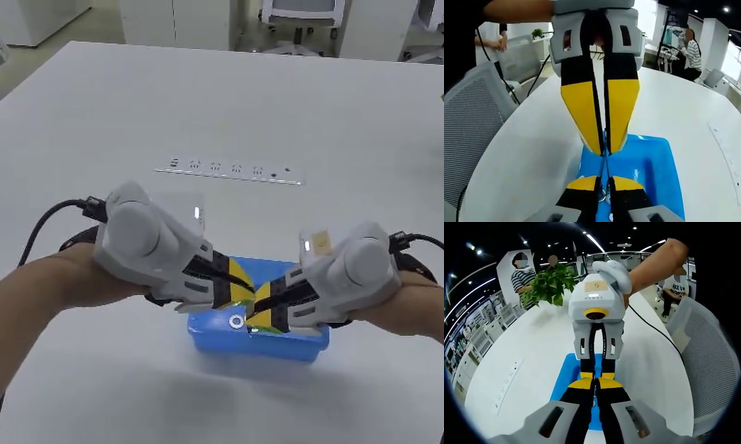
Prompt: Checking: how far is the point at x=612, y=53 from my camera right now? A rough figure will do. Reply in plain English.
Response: Approximately 8 centimeters.

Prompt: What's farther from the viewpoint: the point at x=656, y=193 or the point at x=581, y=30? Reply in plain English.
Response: Probably the point at x=656, y=193.

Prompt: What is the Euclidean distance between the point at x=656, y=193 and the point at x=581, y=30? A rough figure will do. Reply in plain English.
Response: 22 centimeters or so.

